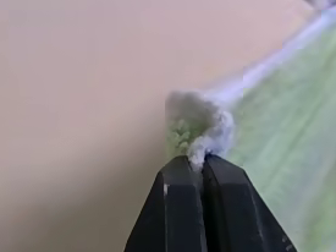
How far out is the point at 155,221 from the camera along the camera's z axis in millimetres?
99

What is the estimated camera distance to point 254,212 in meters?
0.100

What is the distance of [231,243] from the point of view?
91mm

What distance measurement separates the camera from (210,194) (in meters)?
0.110

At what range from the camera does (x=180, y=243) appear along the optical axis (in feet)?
0.298

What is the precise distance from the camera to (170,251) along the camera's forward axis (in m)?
0.089

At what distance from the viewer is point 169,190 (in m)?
0.108
